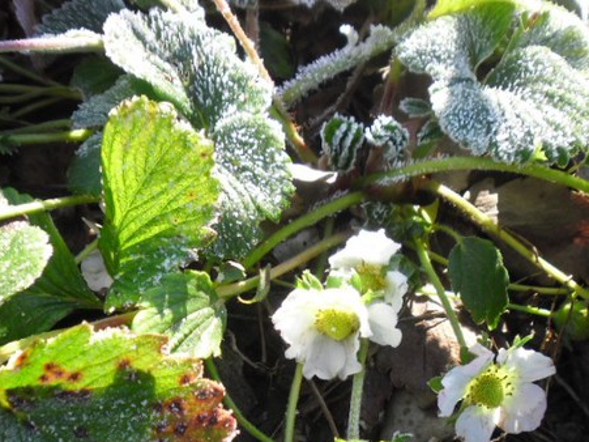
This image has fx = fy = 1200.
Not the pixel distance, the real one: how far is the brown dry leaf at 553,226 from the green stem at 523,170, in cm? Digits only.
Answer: 2.9
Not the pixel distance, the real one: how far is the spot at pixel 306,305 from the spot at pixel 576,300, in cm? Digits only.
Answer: 7.5
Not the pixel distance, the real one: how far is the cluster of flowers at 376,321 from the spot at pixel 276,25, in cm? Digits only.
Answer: 10.5
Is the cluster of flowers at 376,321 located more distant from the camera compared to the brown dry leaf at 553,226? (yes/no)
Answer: No
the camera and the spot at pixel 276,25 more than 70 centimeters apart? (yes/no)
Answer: No
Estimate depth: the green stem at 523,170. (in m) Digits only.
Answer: 0.262
